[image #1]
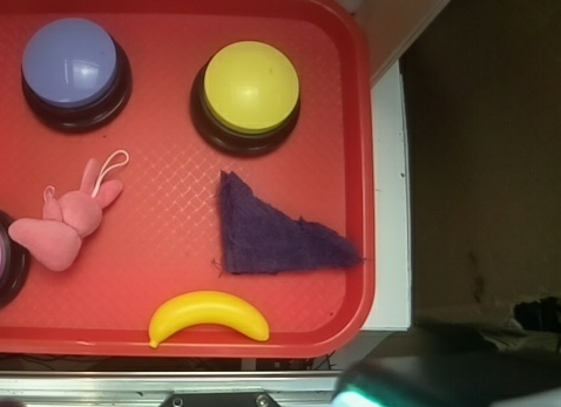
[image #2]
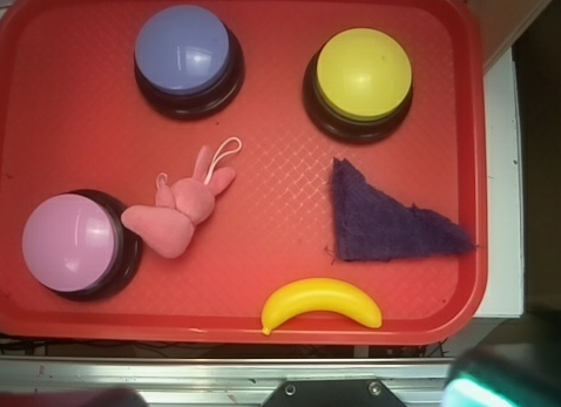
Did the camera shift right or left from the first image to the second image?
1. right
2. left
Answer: 2. left
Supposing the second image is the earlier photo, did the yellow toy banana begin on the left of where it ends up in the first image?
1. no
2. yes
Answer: 1. no
